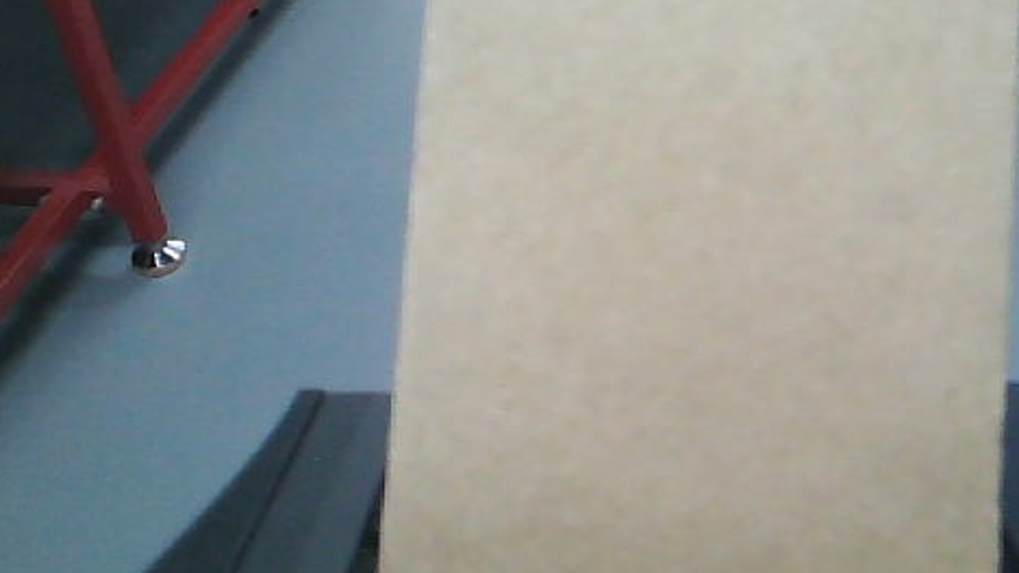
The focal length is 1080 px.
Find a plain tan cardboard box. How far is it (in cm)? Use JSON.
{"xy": [715, 200], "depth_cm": 8.1}
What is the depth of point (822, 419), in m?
0.079
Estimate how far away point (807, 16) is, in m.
0.082
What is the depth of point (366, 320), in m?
1.602
